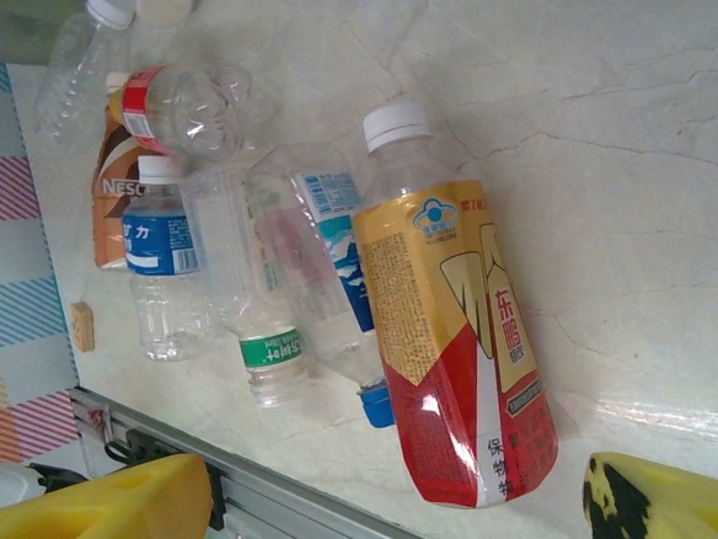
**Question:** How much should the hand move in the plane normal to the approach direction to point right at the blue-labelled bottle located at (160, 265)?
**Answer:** 6.9 inches to the left and 2.6 inches down

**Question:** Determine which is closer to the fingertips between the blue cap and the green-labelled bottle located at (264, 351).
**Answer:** the blue cap

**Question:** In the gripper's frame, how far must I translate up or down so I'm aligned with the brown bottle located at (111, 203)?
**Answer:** 1.3 inches down

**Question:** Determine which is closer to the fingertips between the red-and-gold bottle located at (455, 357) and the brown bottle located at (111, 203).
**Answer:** the red-and-gold bottle

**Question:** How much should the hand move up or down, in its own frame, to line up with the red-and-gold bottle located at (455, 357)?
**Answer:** 1.5 inches down

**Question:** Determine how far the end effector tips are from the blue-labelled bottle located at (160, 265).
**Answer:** 12.9 inches

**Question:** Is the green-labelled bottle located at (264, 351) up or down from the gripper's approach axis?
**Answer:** down

